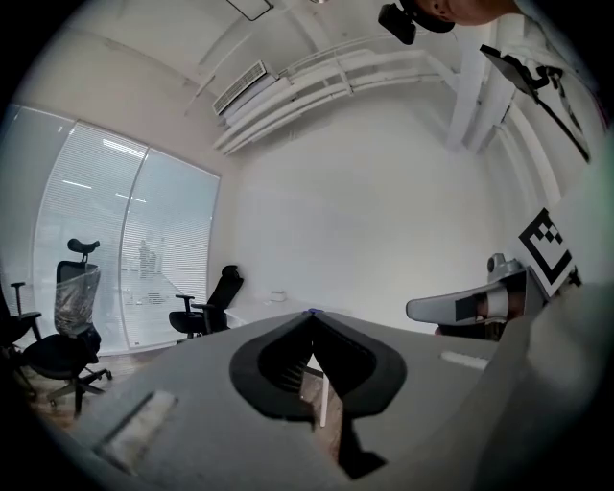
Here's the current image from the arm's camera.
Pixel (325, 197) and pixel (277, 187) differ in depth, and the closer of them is pixel (325, 197).
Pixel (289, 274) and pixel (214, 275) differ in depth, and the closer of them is pixel (289, 274).
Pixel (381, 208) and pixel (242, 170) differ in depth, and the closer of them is pixel (381, 208).
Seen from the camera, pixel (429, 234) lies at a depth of 0.8 meters.
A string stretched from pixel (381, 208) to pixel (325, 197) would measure 0.5 meters.
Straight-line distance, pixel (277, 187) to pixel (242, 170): 1.0 meters.
